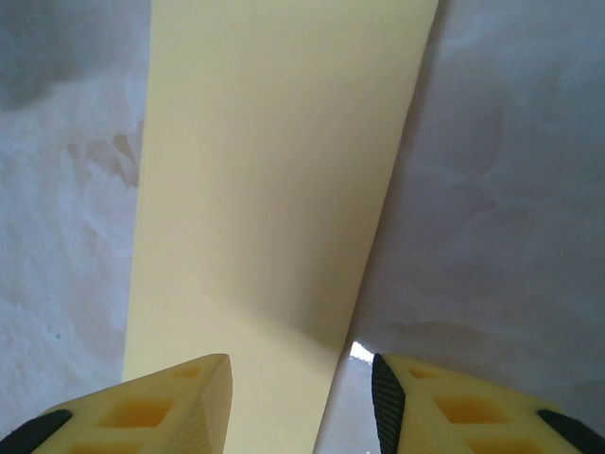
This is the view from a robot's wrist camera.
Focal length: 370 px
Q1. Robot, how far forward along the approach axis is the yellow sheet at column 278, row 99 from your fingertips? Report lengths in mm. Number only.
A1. 41

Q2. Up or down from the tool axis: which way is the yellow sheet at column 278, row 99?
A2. up

